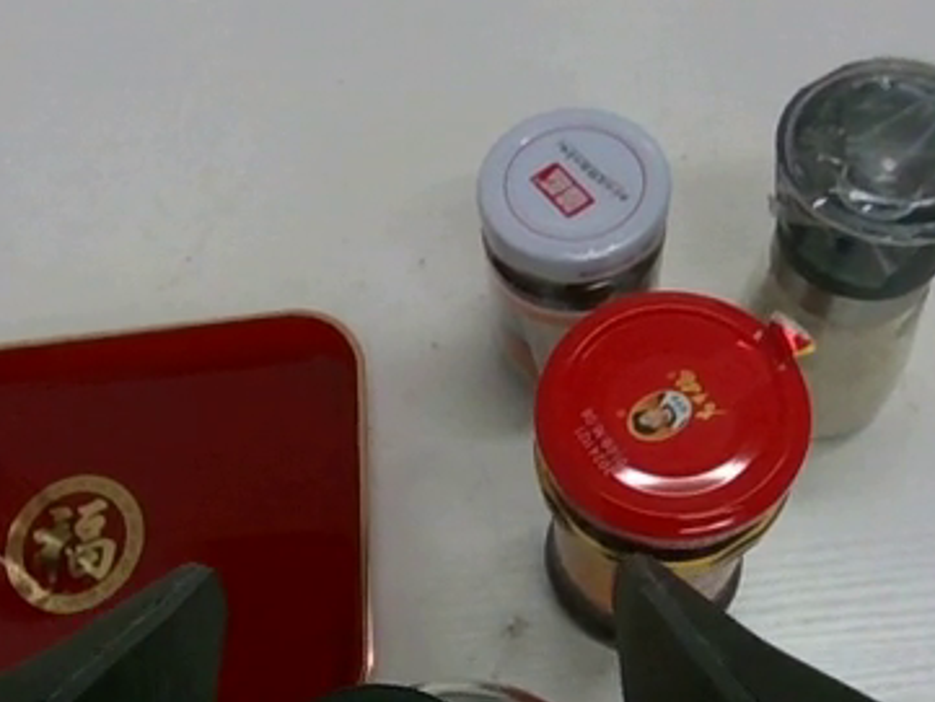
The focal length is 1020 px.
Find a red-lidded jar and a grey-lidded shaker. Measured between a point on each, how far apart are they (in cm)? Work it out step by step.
Red-lidded jar: pixel (672, 446), depth ≈ 23.8 cm
Grey-lidded shaker: pixel (887, 211), depth ≈ 26.4 cm
Offset in the image plane ≈ 8.8 cm
Depth offset = 26.4 - 23.8 = 2.6 cm
Straight-line distance = √(offset in the image plane² + depth offset²) = √(8.8² + 2.6²) = 9.2 cm
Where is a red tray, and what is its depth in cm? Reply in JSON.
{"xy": [216, 496], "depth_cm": 39.5}
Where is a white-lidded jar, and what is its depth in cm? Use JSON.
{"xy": [573, 208], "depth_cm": 31.7}
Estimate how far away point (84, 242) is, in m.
0.455
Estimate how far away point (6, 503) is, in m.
0.404
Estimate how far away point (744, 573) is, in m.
0.361
